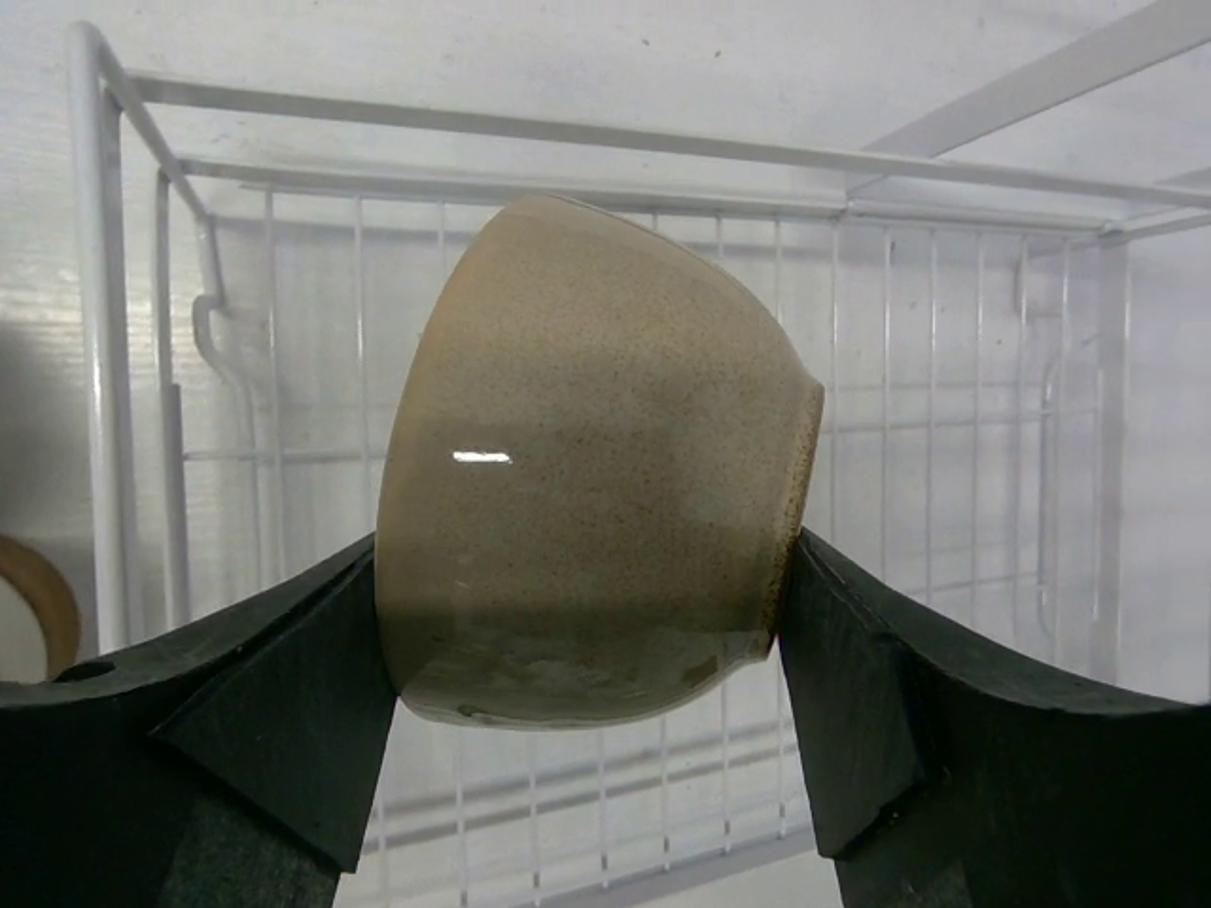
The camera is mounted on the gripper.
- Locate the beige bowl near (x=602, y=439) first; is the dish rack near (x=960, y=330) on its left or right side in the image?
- right
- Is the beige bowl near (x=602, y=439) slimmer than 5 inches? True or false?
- true
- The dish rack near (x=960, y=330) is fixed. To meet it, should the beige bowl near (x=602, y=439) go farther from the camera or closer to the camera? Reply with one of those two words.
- farther
